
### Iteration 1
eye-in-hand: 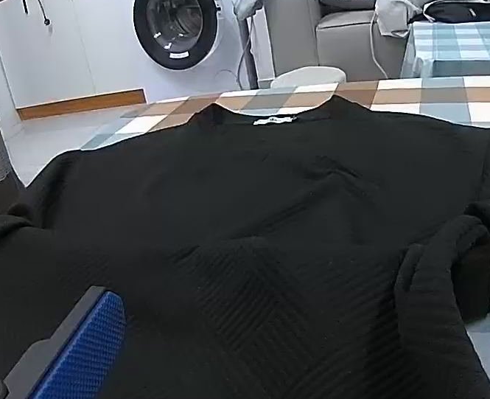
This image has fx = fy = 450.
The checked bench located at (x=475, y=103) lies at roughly 20 in from the camera.

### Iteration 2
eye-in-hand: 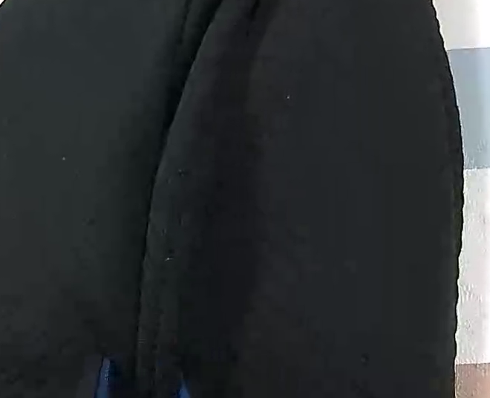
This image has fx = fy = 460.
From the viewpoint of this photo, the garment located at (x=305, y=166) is 5 in away.
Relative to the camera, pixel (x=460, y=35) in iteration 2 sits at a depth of 7 in.
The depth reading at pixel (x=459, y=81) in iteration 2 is 6 in.
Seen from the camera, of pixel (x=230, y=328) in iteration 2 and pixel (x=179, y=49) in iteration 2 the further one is pixel (x=179, y=49) in iteration 2.
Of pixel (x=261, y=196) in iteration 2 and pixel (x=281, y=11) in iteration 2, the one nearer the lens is pixel (x=261, y=196) in iteration 2.
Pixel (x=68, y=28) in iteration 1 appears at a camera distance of 92 in.
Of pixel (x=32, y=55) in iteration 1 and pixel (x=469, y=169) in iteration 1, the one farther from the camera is pixel (x=32, y=55) in iteration 1.
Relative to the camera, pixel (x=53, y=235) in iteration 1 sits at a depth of 14 in.
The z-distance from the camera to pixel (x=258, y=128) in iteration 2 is 6 in.
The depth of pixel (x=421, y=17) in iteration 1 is 57 in.
